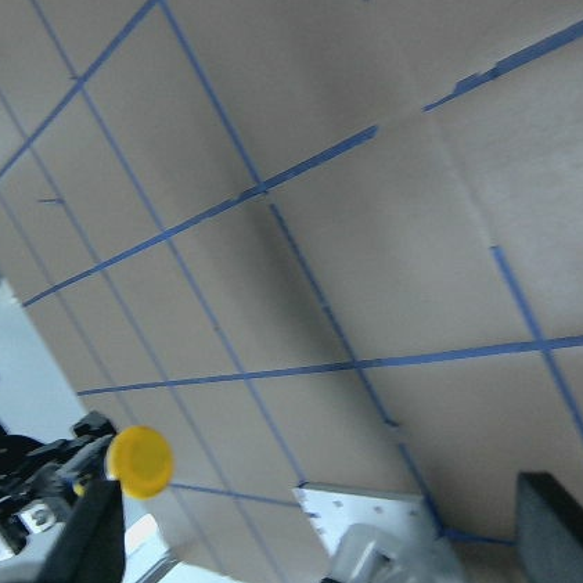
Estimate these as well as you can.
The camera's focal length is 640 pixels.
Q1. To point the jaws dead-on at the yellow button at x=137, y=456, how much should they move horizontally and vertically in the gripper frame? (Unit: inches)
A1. Left: 3.8 in, down: 3.8 in

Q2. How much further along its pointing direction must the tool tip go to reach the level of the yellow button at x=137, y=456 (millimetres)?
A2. About 244 mm

